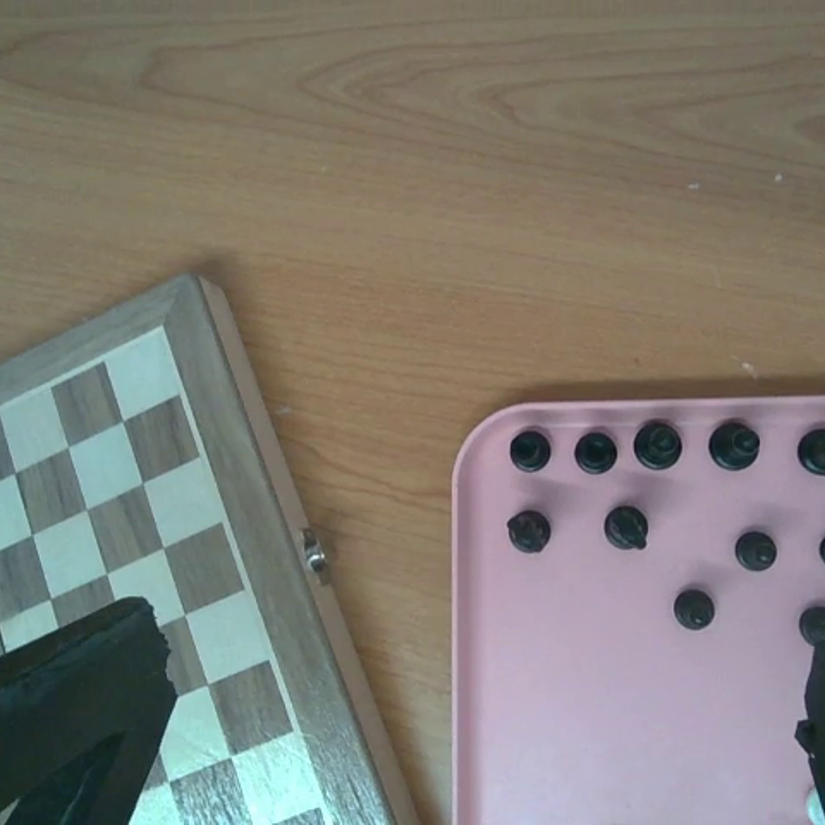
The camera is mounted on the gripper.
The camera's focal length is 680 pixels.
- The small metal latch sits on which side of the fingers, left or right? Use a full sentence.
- Aligning the TCP with the small metal latch requires a shift to the left.
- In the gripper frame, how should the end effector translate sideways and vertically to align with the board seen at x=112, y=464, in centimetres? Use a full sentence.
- Move the gripper 17.2 centimetres to the left and 8.0 centimetres down.
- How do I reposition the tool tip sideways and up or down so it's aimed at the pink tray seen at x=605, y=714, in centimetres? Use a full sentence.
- The gripper is lined up with the pink tray once it moves 4.6 centimetres to the right and 15.9 centimetres down.
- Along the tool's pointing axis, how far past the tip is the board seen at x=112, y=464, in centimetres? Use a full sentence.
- To be level with the board seen at x=112, y=464, the gripper must still advance 18.6 centimetres.
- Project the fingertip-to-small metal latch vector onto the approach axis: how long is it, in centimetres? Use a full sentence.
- The along-axis distance from the fingertips to the small metal latch works out to 16.5 centimetres.
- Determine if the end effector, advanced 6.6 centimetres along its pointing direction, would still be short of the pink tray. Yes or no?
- yes
